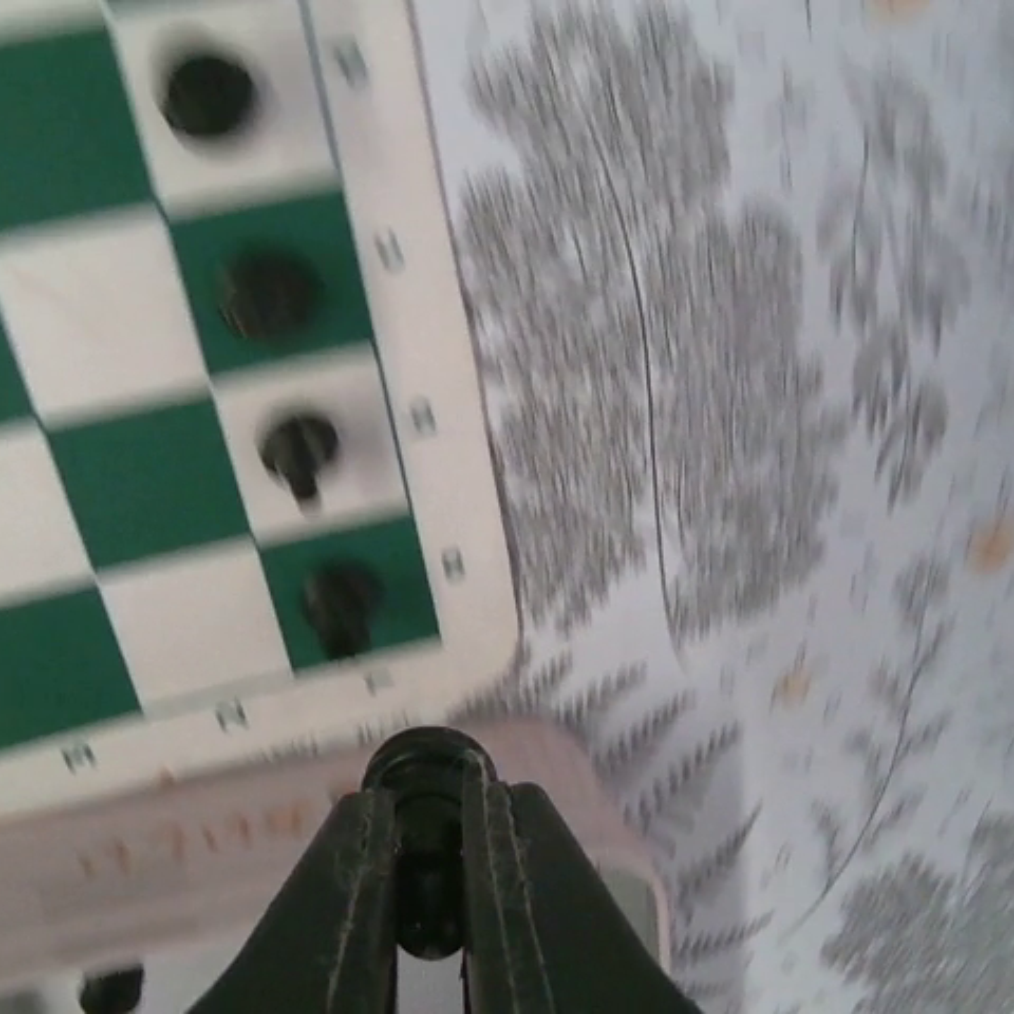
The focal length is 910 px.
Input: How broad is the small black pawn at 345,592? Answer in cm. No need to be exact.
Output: Somewhere near 2 cm.
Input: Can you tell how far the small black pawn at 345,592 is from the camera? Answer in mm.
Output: It's 216 mm away.
